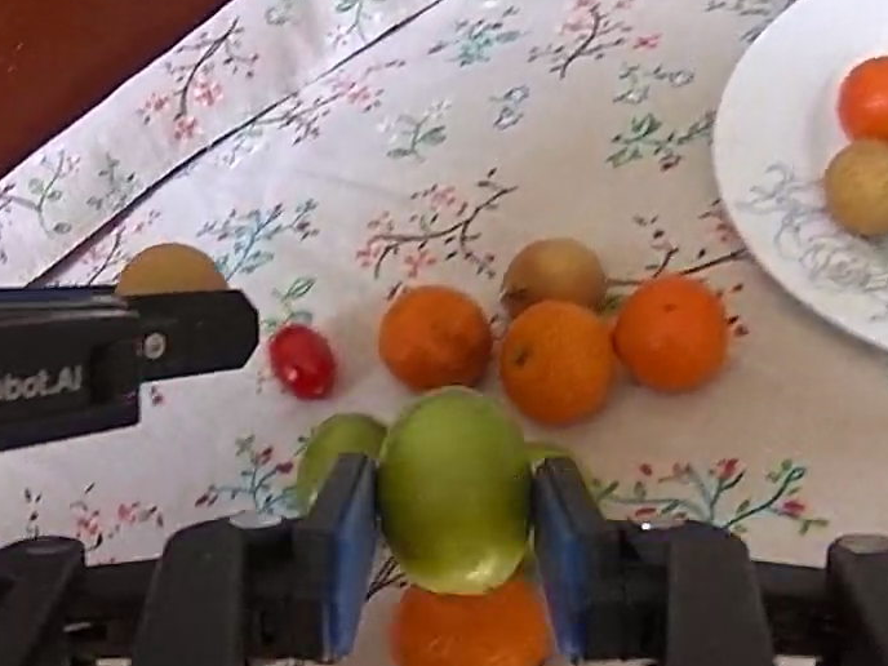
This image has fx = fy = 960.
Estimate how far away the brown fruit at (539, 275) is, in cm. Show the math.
True size ≈ 2.9 cm
Opposite edges: (504, 278), (605, 272)
Size in pixels = sqrt((605 - 504)^2 + (278 - 272)^2) = 101 px
Distance from the camera = focal length * true size / size in pixels = 960 * 2.9 / 101 = 27.6 cm
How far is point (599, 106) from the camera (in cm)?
35.5
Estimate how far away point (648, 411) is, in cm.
25.2
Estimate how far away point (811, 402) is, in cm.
23.5
